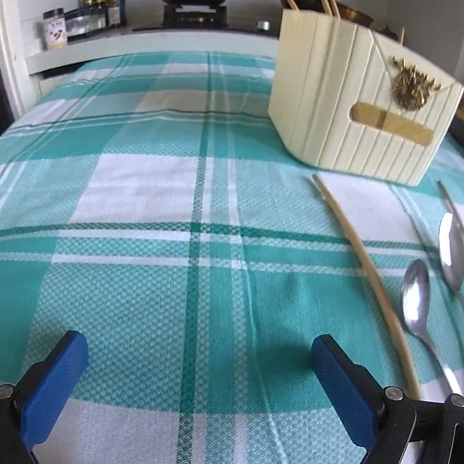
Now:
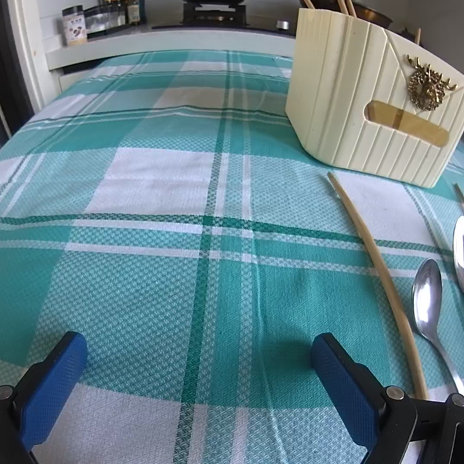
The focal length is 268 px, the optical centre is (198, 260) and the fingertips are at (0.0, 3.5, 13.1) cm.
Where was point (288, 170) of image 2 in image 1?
[273, 173]
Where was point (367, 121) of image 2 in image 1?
[352, 122]
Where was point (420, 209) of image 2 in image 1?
[405, 208]
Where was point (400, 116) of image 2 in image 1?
[384, 117]
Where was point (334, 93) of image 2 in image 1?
[318, 96]
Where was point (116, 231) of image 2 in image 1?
[103, 241]
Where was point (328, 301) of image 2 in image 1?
[319, 303]
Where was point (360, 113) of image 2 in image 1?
[345, 114]
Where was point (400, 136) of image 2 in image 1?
[384, 137]
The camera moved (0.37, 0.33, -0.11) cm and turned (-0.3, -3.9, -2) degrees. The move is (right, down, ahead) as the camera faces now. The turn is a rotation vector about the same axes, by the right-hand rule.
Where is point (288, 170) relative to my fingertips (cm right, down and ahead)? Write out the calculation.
In image 1: (273, 173)
Lens distortion: too large to triangulate
Depth ≈ 18.4 cm
Right of the camera ≈ 6.7 cm
Down from the camera ≈ -6.7 cm
Offset = (right, down, depth) - fingertips = (6.7, -6.7, 18.4) - (0.0, 3.5, 13.1) = (6.7, -10.2, 5.3) cm
Would closing now pinch that exact spot? no
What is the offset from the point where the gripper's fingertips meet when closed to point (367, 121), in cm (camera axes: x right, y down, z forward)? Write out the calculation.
In image 1: (352, 122)
Lens distortion: too large to triangulate
Depth ≈ 15.0 cm
Right of the camera ≈ 12.7 cm
Down from the camera ≈ -10.3 cm
Offset = (right, down, depth) - fingertips = (12.7, -10.3, 15.0) - (0.0, 3.5, 13.1) = (12.7, -13.8, 1.9) cm
Would closing now pinch that exact spot? no
